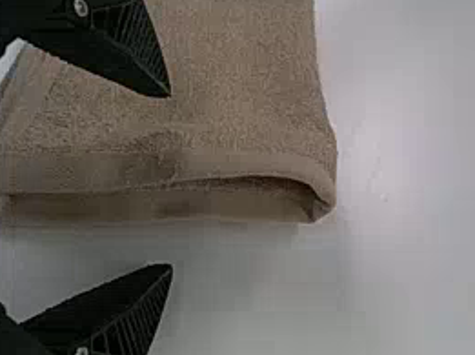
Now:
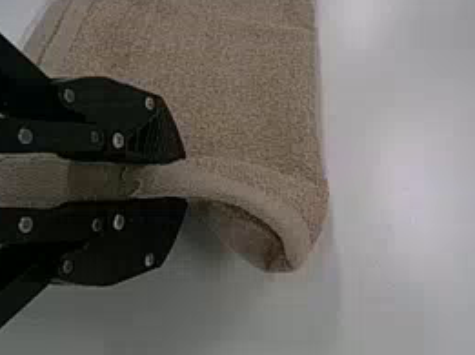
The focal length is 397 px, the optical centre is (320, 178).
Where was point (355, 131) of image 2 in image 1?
[347, 73]
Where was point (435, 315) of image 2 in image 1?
[421, 220]
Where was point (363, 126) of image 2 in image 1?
[353, 68]
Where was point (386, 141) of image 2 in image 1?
[374, 81]
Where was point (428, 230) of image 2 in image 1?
[412, 155]
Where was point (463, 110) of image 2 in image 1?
[438, 54]
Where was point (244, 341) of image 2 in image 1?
[274, 238]
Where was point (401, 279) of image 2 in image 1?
[392, 193]
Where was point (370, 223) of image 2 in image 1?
[365, 149]
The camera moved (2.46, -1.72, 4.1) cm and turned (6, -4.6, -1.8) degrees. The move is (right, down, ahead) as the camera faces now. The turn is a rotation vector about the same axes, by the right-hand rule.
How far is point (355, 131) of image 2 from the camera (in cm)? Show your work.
In image 1: (347, 73)
Lens distortion: small
Corrected for the turn = (347, 73) rotated by (-6, 4.6, 1.8) degrees = (381, 117)
Disparity in x = 381 - 355 = 26 px
Pixels from centre = 381 - 320 = 61 px
Depth = (focal length * move right - pixels from centre * move ahead) / disparity = (397 * 2.46 - 61 * 4.1) / 26 = (976.62 - 250.1) / 26 = 726.52 / 26 = 27.9 cm
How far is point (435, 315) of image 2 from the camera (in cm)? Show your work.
In image 1: (421, 220)
Lens distortion: small
Corrected for the turn = (421, 220) rotated by (-6, 4.6, 1.8) degrees = (456, 268)
Disparity in y = 268 - 315 = -47 px
Pixels from centre = 268 - 178 = 90 px
Depth = (focal length * move down - pixels from centre * move ahead) / disparity = (397 * (-1.72) - 90 * 4.1) / (-47) = (-682.84 - 369) / (-47) = -1051.84 / (-47) = 22.4 cm
